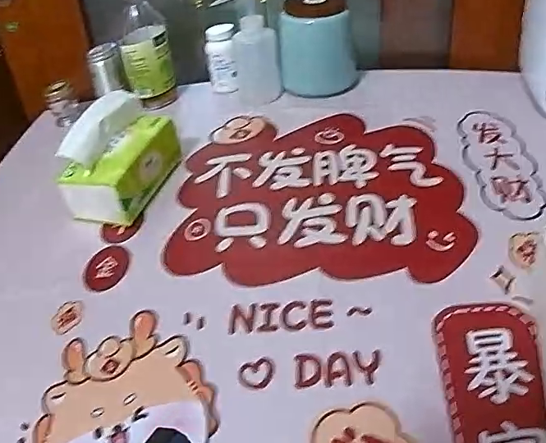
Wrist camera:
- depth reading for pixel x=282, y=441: 35.2cm
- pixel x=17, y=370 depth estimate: 44.2cm
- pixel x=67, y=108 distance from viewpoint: 78.7cm
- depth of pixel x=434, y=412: 34.8cm
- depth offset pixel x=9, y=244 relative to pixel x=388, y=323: 17.5cm
